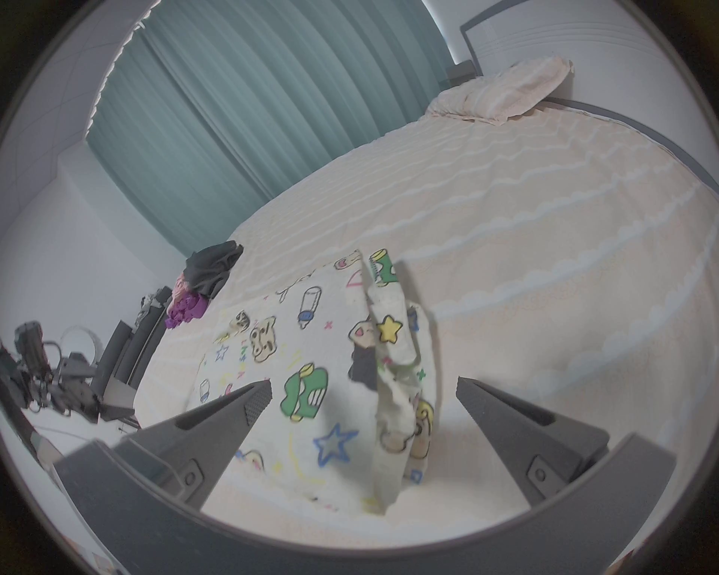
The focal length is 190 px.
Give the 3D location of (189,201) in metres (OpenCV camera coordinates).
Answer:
(-1.682, -0.866, 1.434)

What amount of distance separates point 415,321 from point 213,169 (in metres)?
1.999

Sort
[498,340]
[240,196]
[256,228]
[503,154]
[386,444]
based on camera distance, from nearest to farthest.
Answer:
[386,444], [498,340], [503,154], [256,228], [240,196]

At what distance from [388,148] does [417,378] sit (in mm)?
758

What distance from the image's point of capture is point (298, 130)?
1118 mm

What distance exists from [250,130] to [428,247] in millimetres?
1682

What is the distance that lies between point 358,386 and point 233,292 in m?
0.447

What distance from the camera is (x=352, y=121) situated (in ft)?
3.566

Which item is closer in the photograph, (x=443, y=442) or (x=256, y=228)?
(x=443, y=442)

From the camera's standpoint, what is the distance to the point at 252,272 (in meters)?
0.441

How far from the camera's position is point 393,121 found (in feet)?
3.543

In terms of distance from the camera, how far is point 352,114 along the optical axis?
104.9 centimetres

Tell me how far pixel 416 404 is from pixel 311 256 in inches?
11.02

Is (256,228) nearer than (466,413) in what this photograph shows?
No

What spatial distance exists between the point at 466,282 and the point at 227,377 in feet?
0.857

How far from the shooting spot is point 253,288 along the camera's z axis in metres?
0.375

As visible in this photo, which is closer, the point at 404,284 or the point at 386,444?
the point at 386,444

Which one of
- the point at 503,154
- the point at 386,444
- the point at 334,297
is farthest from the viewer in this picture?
the point at 503,154

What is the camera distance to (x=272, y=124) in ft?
3.486

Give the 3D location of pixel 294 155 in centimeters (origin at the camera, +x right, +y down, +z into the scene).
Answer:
(-49.5, -100.9, 125.7)

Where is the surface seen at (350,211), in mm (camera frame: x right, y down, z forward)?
(-18, -154, 371)

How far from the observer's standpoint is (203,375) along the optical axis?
0.664 ft

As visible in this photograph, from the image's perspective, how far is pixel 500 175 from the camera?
0.708ft
